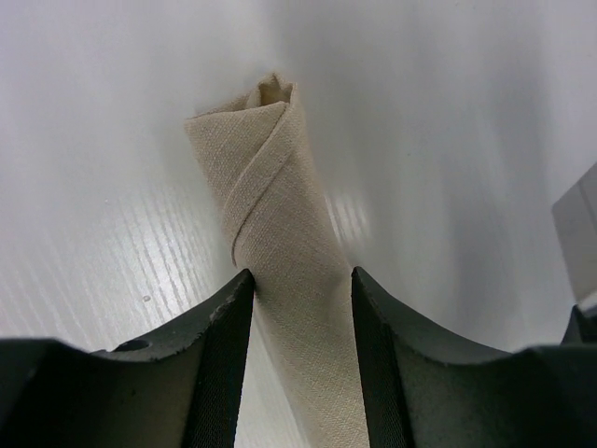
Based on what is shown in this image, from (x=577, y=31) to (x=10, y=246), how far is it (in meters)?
0.280

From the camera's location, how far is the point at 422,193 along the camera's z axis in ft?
0.589

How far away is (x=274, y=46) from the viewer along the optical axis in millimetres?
156

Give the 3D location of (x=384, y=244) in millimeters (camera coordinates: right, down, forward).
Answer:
(40, 9, 182)

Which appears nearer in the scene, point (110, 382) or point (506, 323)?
point (110, 382)

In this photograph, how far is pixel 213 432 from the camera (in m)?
0.084

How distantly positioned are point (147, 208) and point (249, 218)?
0.049m

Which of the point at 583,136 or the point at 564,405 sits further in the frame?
the point at 583,136

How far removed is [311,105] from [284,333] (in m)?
0.101

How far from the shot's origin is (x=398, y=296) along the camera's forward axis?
18.8 centimetres

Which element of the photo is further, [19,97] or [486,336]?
[486,336]

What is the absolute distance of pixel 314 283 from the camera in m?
0.153

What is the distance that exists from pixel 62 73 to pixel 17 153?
1.49 inches

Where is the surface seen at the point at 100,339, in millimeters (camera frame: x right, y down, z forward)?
(-94, 53, 168)

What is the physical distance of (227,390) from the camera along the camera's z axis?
9.7 cm

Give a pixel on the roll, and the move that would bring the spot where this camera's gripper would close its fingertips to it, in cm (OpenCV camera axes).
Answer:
[270,177], offset (-1.1, -3.7, -0.6)

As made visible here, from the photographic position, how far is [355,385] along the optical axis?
0.167 m

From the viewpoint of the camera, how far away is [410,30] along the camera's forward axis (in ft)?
0.537
